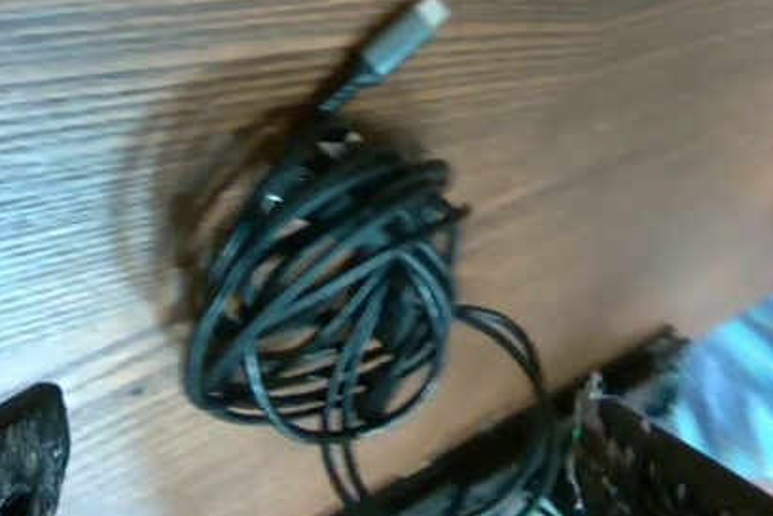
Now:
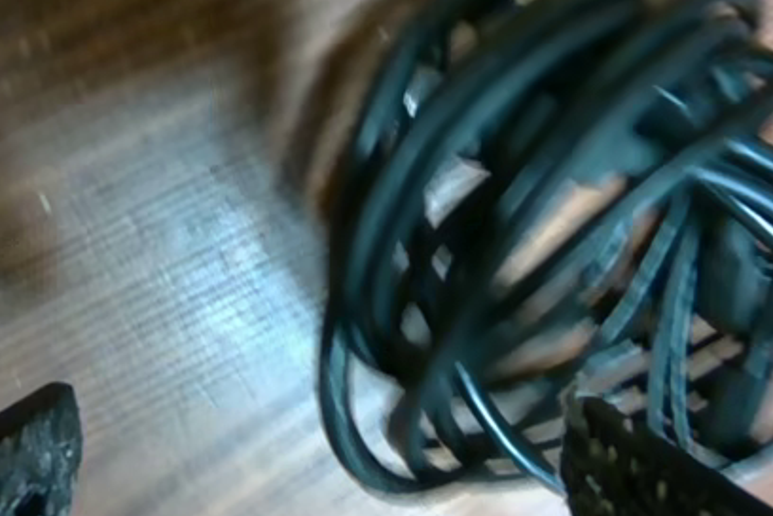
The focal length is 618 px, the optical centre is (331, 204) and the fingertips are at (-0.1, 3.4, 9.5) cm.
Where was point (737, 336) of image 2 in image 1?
[392, 351]
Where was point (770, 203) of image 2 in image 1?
[429, 279]
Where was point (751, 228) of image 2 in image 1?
[417, 290]
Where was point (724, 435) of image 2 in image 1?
[369, 409]
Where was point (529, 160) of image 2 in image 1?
[326, 225]
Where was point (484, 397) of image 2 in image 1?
[257, 361]
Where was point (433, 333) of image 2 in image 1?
[243, 316]
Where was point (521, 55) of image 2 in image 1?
[349, 176]
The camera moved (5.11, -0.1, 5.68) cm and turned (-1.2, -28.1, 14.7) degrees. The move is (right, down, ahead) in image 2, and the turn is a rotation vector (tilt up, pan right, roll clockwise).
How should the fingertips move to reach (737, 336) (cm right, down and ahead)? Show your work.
Same point in image 1: (392, 351)
Lens distortion: too large to triangulate
Depth by eye ≈ 14.7 cm
Right of the camera ≈ 9.8 cm
Down from the camera ≈ 3.2 cm
From the fingertips = (right, down, depth) - fingertips = (9.8, 3.2, 14.7) - (-0.1, 3.4, 9.5) = (9.9, -0.2, 5.2) cm
Between the fingers? no
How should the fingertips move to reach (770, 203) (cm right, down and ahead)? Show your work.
Same point in image 1: (429, 279)
Lens distortion: too large to triangulate
Depth by eye ≈ 11.9 cm
Right of the camera = (x - centre x) * depth / focal length = (770 - 331) * 11.9 / 618 = 8.5 cm
Down from the camera = (y - centre y) * depth / focal length = (203 - 204) * 11.9 / 618 = 0.0 cm
From the fingertips = (right, down, depth) - fingertips = (8.5, 0.0, 11.9) - (-0.1, 3.4, 9.5) = (8.6, -3.4, 2.4) cm
Between the fingers? no
